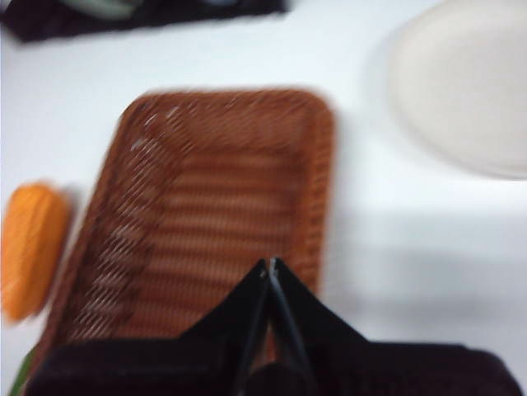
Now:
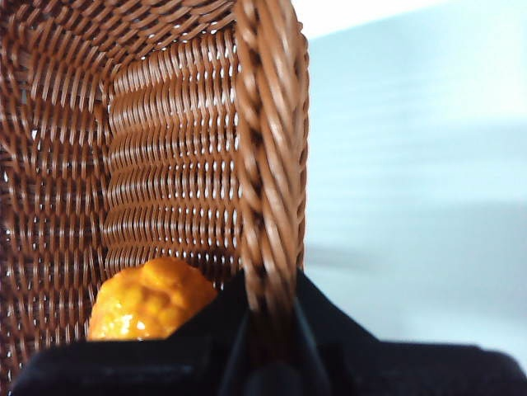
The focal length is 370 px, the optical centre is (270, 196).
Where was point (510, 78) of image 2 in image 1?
[364, 93]
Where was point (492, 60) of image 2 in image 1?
[354, 81]
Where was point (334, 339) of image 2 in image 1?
on the gripper
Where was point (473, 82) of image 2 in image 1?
[341, 93]
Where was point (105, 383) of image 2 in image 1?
on the gripper
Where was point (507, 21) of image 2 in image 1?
[364, 58]
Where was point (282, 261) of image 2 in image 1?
moved
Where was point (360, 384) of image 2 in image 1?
on the gripper
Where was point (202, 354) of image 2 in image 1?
on the gripper
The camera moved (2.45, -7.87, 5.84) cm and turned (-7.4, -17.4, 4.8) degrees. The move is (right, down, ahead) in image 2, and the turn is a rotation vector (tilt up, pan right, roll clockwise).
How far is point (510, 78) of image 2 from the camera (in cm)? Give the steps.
Same point in image 1: (364, 93)
Lens distortion: small
Corrected for the turn = (364, 93) rotated by (7.4, 17.4, -4.8) degrees = (494, 6)
Disparity in y = 6 - 78 = -72 px
Pixels from centre = 6 - 196 = -190 px
Depth = (focal length · move down - pixels from centre · move ahead) / disparity = (370 · (-7.87) - (-190) · 5.84) / (-72) = (-2911.9 - (-1109.6)) / (-72) = -1802.3 / (-72) = 25.0 cm
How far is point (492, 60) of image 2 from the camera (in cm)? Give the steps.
Same point in image 1: (354, 81)
Lens distortion: small
Corrected for the turn = (354, 81) rotated by (7.4, 17.4, -4.8) degrees = (480, -6)
Disparity in y = -6 - 60 = -66 px
Pixels from centre = -6 - 196 = -202 px
Depth = (focal length · move down - pixels from centre · move ahead) / disparity = (370 · (-7.87) - (-202) · 5.84) / (-66) = (-2911.9 - (-1179.68)) / (-66) = -1732.22 / (-66) = 26.2 cm
